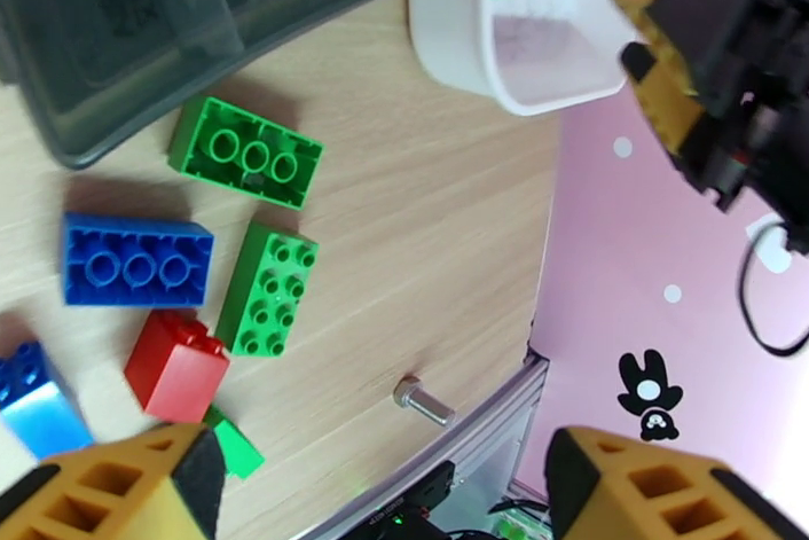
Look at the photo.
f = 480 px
So in this frame, is the gripper off to the left or the right of the red brick at pixel (x=178, y=362)?
A: right B: left

A

In the photo, do the fingertips sit to the right or to the left of the blue brick at pixel (x=138, y=258)?
A: left B: right

B

